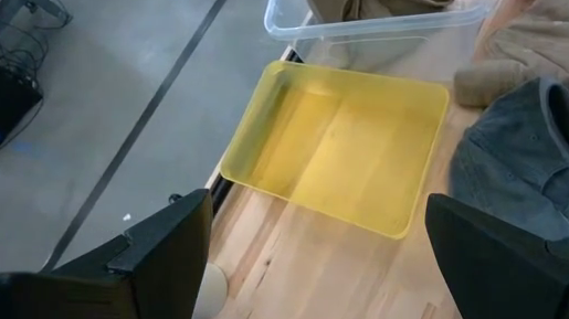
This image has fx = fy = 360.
| the surface at [172, 54] range from camera | 204.9cm |
| distance the surface at [319, 2] to the surface at [325, 244] | 33.3cm |
| camera depth of the surface at [427, 75] | 48.3cm |
| additional distance the surface at [113, 78] beyond the surface at [523, 112] | 179.0cm |
| range to the surface at [319, 2] | 49.8cm |
| distance from the surface at [113, 78] to the surface at [523, 112] | 226.1cm |
| depth to the surface at [325, 244] | 46.2cm |
